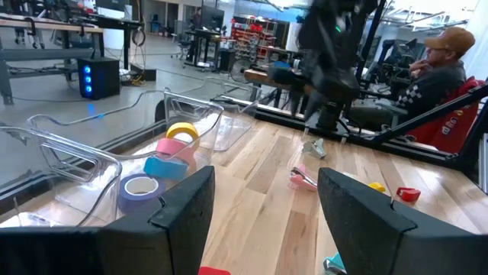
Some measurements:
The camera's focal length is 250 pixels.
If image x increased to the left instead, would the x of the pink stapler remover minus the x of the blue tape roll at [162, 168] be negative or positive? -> Negative.
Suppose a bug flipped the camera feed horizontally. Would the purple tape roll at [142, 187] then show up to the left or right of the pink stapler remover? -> Right.
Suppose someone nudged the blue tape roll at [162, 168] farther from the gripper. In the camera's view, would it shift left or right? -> Left.
